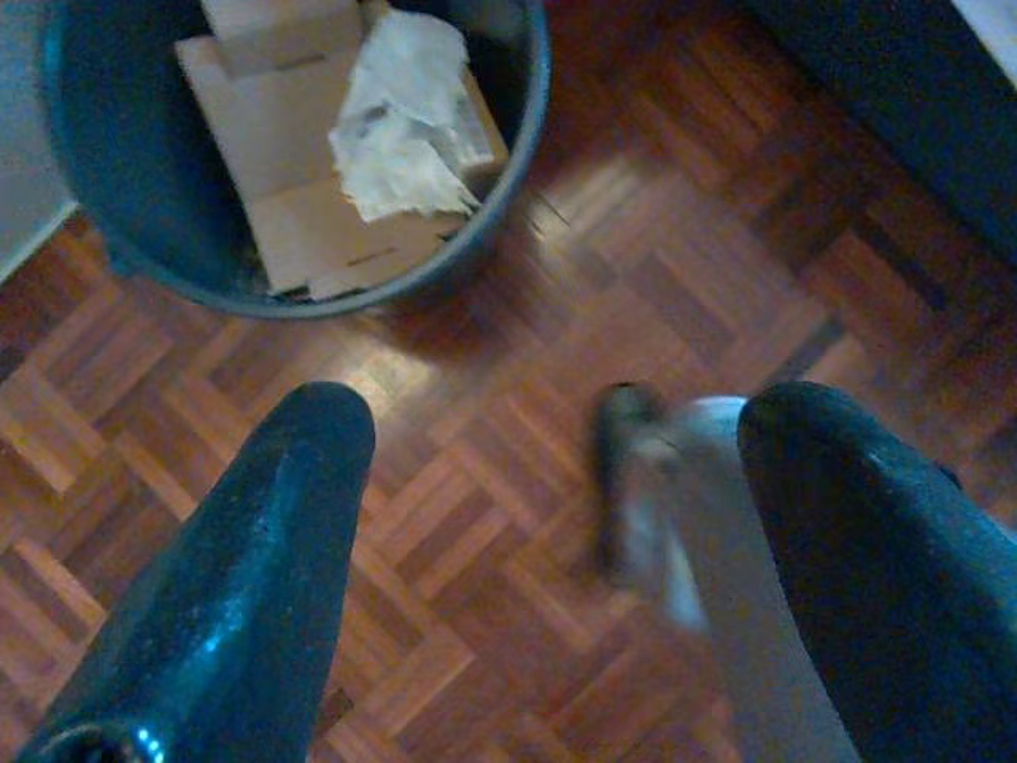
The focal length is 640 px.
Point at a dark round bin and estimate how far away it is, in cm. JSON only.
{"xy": [97, 91], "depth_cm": 39.6}
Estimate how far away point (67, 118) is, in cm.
37.0
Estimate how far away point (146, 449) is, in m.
0.638
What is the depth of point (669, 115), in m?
0.619
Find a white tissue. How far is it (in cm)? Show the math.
Pixel: (407, 91)
Endpoints: (339, 119), (456, 110)
Span in the image = sqrt((456 - 339)^2 + (119 - 110)^2) = 117 px
Physical span ≈ 9.1 cm
Distance = focal length * physical span / span in the image = 640 * 9.1 / 117 = 49.8 cm
